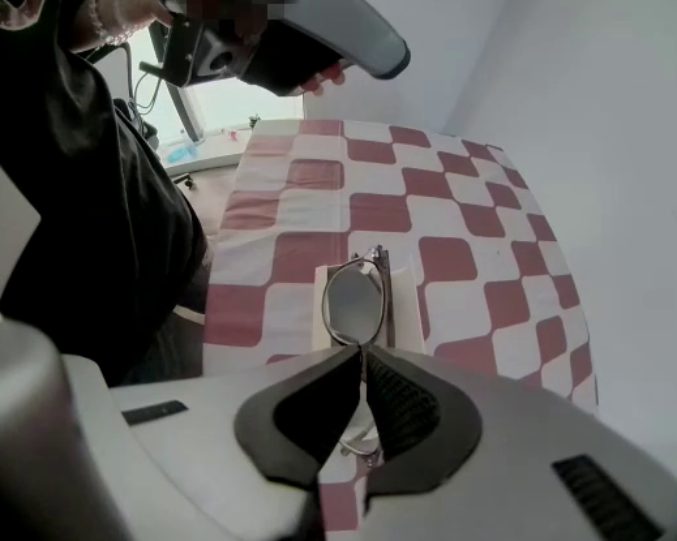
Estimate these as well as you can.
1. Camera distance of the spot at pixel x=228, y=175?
about 51.0 inches
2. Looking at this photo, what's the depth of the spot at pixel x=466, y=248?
about 9.7 inches
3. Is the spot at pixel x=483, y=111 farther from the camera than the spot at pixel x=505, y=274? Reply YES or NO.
YES
